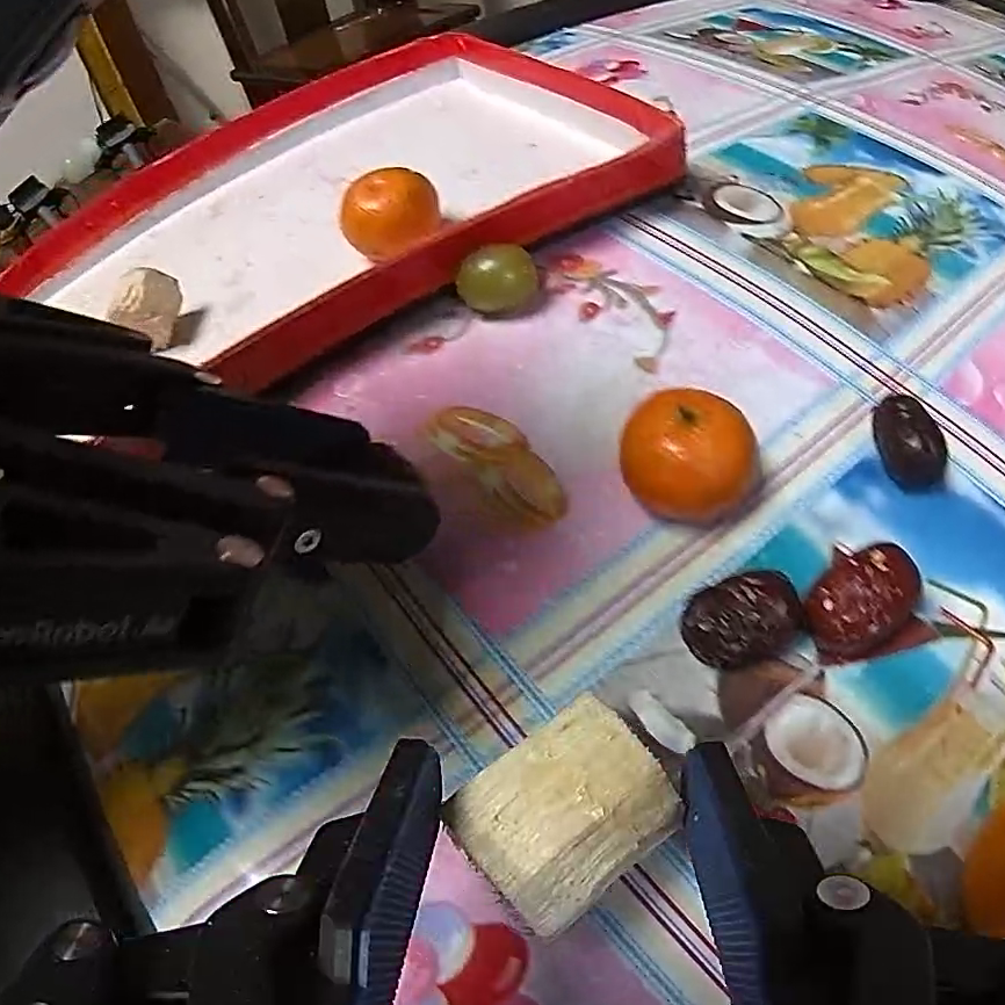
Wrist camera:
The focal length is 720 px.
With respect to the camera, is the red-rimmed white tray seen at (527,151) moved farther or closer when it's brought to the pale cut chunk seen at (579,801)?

closer

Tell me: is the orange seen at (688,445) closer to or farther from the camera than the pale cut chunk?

farther

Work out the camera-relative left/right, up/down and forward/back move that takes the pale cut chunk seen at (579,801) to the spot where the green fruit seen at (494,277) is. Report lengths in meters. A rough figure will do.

left by 0.02 meters, up by 0.13 meters, forward by 0.10 meters

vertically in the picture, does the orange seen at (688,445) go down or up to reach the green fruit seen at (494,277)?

up

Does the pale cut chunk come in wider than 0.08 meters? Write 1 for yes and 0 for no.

0

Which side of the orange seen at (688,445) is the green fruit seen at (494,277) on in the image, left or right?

left

